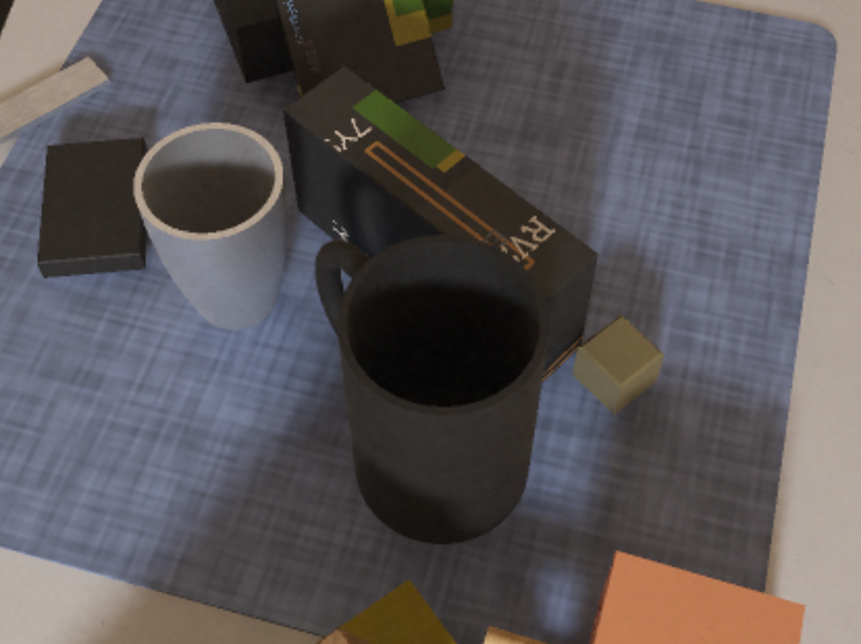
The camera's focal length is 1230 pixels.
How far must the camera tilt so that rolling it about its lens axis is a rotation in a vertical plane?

58 degrees

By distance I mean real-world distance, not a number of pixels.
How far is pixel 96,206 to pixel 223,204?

68 mm

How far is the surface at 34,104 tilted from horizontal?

1 degree

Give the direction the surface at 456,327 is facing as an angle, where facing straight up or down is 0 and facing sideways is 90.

90 degrees

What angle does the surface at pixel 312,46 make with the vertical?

44 degrees

